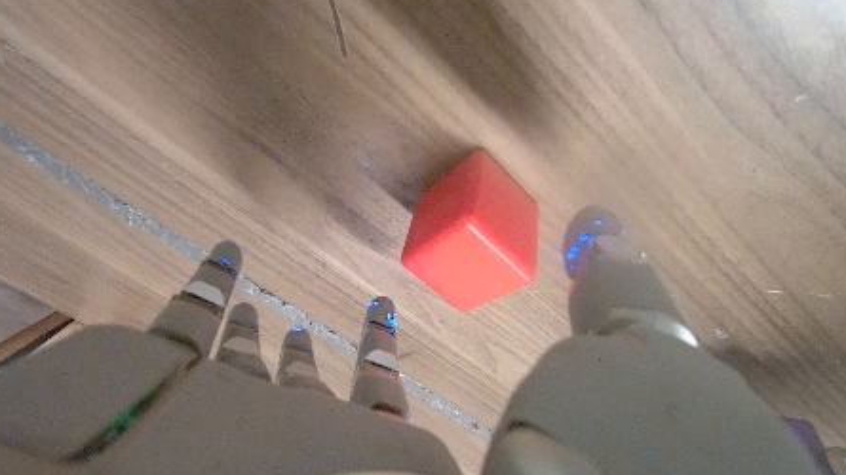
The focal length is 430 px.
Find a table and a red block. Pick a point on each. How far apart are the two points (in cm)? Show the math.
Table: pixel (145, 61), depth ≈ 19.0 cm
Red block: pixel (472, 230), depth ≈ 15.4 cm
Offset across the image ≈ 15.7 cm
Depth offset = 19.0 − 15.4 = 3.6 cm
Distance = √(offset across the image² + depth offset²) = √(15.7² + 3.6²) = 16.1 cm
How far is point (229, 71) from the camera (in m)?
0.182
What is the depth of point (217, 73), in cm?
18.4
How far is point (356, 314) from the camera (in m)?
0.299
